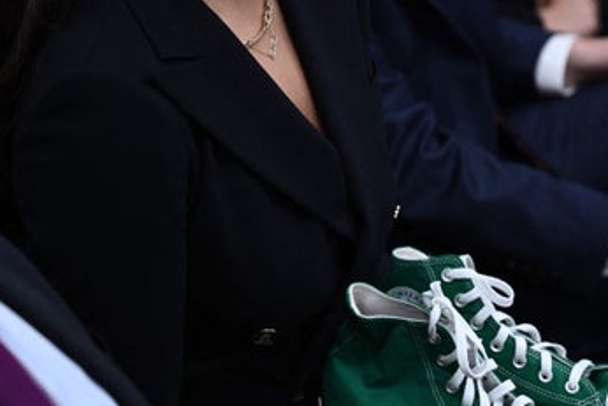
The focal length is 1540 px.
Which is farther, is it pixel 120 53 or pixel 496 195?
pixel 496 195

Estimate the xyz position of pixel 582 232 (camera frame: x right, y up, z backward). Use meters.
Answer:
(0.35, -0.04, -1.96)

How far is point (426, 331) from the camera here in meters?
1.55

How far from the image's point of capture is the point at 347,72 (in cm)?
173

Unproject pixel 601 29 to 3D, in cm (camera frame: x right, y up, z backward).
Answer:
(51, 30, -262)

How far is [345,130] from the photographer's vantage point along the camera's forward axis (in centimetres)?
166

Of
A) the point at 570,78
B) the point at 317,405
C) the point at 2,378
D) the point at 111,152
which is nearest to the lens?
the point at 2,378

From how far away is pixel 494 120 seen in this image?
2.22 m

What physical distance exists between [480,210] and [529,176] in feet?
0.28

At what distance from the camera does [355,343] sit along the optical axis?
159cm

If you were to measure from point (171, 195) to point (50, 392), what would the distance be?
1.02 ft

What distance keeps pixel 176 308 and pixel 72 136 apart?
0.64 ft

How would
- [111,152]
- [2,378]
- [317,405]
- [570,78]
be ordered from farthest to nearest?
[570,78], [317,405], [111,152], [2,378]

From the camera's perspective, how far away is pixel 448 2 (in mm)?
2293

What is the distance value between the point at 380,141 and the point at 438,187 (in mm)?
238

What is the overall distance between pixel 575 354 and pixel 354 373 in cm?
56

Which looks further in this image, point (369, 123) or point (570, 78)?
point (570, 78)

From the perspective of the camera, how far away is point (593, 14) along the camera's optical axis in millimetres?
2649

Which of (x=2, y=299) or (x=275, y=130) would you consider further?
(x=275, y=130)

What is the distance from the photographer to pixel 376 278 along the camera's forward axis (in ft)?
5.59

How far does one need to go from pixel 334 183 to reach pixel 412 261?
0.12 metres

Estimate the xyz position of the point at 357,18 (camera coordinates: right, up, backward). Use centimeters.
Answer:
(6, 22, -181)

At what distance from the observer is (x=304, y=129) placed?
5.20 ft
